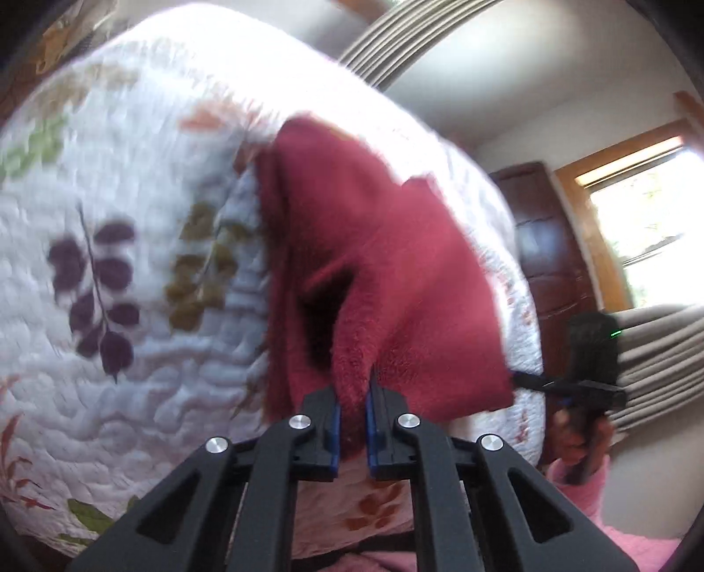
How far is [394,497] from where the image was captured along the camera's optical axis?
0.686 feet

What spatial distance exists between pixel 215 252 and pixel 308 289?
0.249ft

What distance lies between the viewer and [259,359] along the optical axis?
17.9 cm

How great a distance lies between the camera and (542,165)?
1.28 m

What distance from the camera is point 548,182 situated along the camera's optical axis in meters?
1.23

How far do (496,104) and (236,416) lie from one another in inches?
88.15

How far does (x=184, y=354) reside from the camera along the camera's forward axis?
0.14m

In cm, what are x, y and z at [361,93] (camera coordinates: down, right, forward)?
(-80.2, 3.6, 82.6)

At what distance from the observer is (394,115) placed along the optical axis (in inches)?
36.55

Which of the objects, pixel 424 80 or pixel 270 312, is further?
pixel 424 80

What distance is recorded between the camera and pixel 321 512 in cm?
17.4

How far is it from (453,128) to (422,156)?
1.14 meters

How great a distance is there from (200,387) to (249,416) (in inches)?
1.54

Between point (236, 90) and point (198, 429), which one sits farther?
point (236, 90)

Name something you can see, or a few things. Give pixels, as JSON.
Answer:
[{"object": "red fleece garment", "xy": [383, 282]}]

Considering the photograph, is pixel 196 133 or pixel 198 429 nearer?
pixel 198 429

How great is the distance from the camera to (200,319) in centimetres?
15.3

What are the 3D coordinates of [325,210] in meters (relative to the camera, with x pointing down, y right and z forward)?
(-0.055, -0.016, 0.161)
